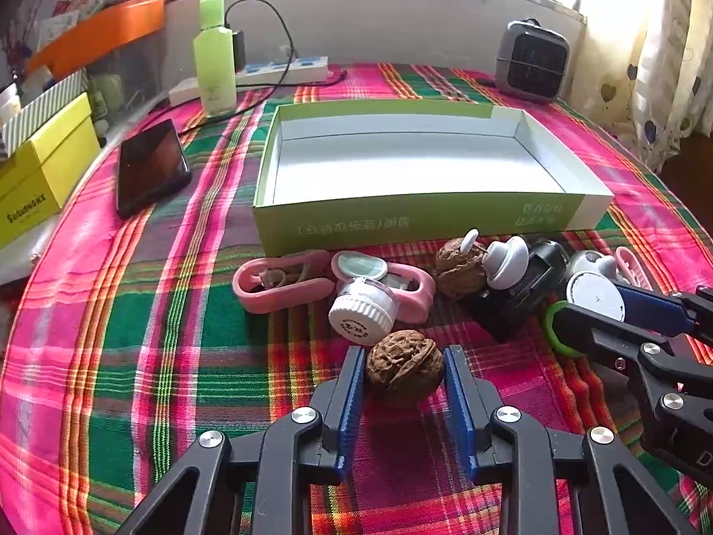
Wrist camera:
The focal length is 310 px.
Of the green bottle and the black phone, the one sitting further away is the green bottle.
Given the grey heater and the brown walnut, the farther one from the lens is the grey heater.
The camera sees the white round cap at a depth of 12.1 cm.
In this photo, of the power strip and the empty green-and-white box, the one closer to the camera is the empty green-and-white box.
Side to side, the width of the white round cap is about 2.5 cm.
